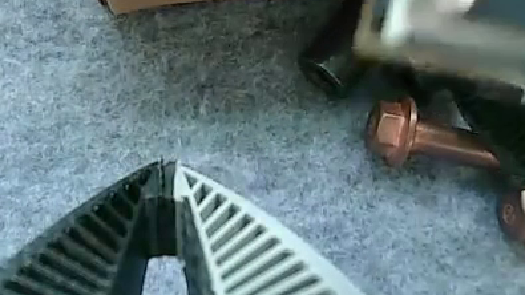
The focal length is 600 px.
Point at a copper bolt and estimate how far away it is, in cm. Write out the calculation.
Position in the image: (398, 134)
Endpoints: (367, 132), (473, 133)
Size in pixels = √((473 - 367)² + (133 - 132)²) = 106 px
Physical size ≈ 2.7 cm
Depth = focal length × physical size / size in pixels = 600 × 2.7 / 106 = 15.3 cm
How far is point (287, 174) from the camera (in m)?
0.17
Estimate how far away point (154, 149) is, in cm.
17.6
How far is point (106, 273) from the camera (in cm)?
9.3
